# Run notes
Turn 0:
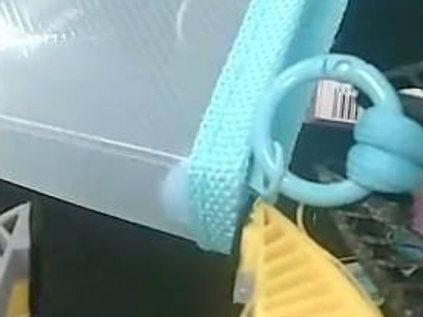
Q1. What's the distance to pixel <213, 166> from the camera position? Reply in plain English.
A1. Pixel <213, 166> sits about 138 mm away.

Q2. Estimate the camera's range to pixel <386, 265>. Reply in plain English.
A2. I'd say 124 mm.

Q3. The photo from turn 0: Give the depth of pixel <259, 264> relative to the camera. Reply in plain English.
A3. Close to 115 mm.

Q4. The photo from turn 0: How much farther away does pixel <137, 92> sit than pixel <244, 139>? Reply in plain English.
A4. I'd say 51 mm.

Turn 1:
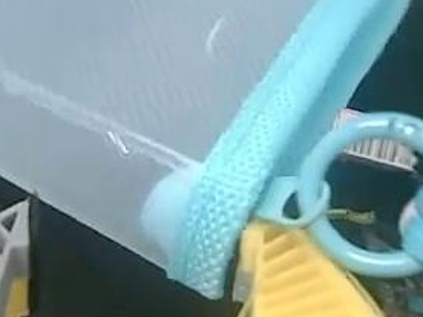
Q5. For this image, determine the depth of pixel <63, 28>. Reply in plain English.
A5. Roughly 203 mm from the viewpoint.

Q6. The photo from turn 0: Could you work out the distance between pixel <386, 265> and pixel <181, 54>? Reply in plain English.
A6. That's roughly 91 mm.

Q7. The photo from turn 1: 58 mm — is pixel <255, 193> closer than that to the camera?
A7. no

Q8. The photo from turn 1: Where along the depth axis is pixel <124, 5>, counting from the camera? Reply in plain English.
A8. The depth is 210 mm.

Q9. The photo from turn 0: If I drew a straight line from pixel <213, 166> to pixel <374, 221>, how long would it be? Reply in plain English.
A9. Just about 31 mm.

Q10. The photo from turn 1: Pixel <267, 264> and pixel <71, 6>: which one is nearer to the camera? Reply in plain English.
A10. Pixel <267, 264> is closest.

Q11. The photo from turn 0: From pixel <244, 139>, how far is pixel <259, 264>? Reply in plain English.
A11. Best guess: 31 mm.

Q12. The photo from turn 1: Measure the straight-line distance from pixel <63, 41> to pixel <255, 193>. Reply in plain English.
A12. About 92 mm, straight-line.

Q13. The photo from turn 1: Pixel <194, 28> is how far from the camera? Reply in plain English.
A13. It's 203 mm away.

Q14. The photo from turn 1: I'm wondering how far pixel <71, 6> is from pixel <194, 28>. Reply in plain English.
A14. About 39 mm apart.

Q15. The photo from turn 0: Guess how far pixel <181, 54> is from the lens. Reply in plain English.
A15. Approximately 193 mm.

